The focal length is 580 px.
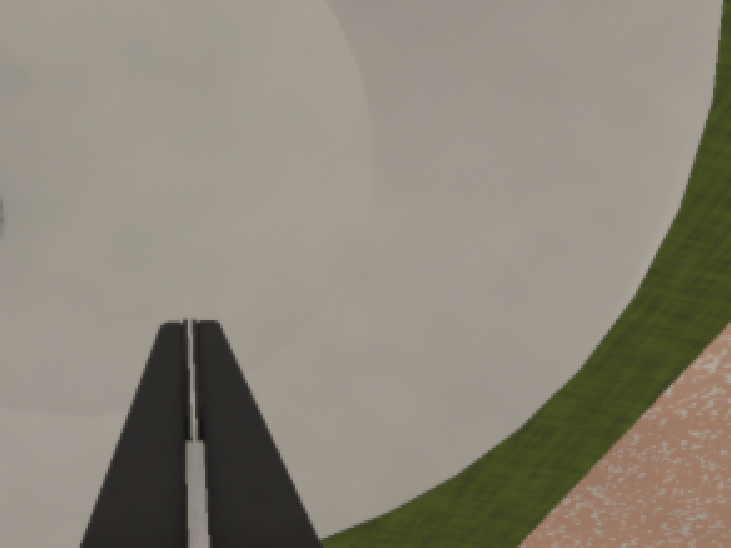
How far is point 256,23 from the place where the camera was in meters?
0.10

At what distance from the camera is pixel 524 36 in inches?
4.06

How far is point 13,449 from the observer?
0.15 meters

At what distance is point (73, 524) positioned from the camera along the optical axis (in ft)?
0.53

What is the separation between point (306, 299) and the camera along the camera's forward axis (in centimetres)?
14.0

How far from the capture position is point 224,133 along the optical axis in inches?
4.29

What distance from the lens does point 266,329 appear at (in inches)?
5.66

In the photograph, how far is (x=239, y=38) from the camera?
0.322 ft

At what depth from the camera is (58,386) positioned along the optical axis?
0.14m
